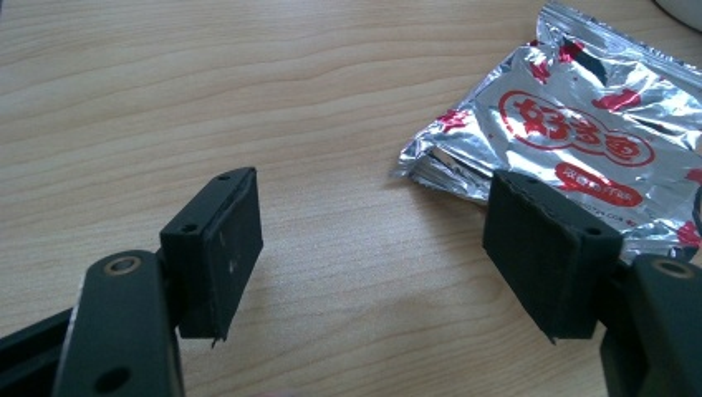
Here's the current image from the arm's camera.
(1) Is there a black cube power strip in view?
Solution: no
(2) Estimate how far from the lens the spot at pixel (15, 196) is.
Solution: around 12.3 centimeters
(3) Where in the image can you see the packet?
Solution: (580, 124)
